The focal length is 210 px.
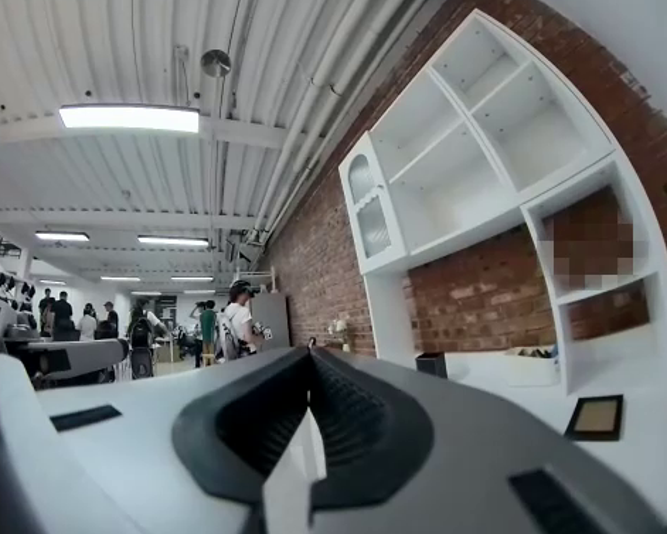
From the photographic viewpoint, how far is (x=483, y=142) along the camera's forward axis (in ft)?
1.656

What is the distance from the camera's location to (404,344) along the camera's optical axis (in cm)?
102.2

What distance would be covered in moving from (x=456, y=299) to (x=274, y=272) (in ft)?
9.585

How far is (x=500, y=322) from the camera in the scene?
74.7 centimetres

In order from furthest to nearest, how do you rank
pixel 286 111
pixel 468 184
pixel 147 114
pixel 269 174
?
pixel 269 174
pixel 286 111
pixel 147 114
pixel 468 184

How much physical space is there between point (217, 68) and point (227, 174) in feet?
5.257

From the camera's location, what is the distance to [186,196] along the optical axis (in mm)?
2469

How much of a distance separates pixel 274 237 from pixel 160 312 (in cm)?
324.4

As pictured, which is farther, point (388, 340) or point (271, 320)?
point (271, 320)

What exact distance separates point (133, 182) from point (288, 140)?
2.167m

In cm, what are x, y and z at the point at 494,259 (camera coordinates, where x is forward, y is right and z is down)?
(76.5, 64.6, -1.6)

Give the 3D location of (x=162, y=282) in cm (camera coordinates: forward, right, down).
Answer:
(421.8, -406.3, 46.3)

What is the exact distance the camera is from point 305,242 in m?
2.402

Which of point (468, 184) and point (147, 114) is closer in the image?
point (468, 184)

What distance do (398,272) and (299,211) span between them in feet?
5.748

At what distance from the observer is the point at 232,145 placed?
1877 millimetres

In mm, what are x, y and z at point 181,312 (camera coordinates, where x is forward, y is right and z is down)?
(4077, -3327, 1083)

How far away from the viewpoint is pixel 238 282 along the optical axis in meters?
1.866

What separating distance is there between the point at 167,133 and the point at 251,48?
0.916m

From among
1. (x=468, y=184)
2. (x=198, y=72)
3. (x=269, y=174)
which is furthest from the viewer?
(x=269, y=174)

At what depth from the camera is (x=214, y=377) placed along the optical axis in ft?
0.236

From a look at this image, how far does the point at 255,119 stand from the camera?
5.426 ft
